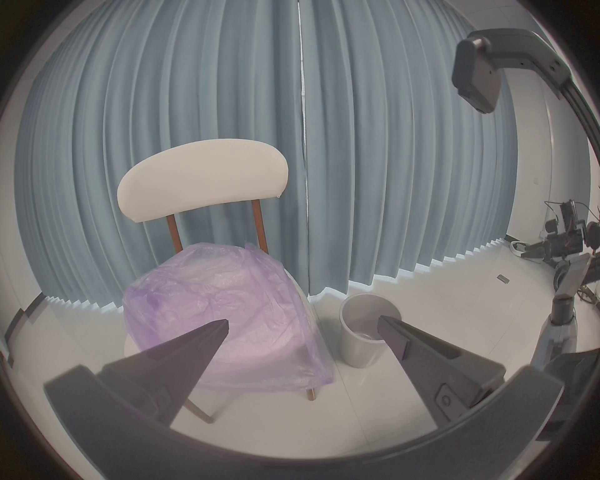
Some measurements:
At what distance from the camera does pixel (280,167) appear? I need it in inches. 16.2 in, roughly.
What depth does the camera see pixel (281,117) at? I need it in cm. Its depth is about 54.0 cm.
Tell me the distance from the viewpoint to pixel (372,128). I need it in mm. That's 631 mm.
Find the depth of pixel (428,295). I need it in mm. Roughly 811 mm from the viewpoint.
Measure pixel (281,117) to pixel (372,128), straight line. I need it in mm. roughly 428 mm
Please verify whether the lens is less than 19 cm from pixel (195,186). No
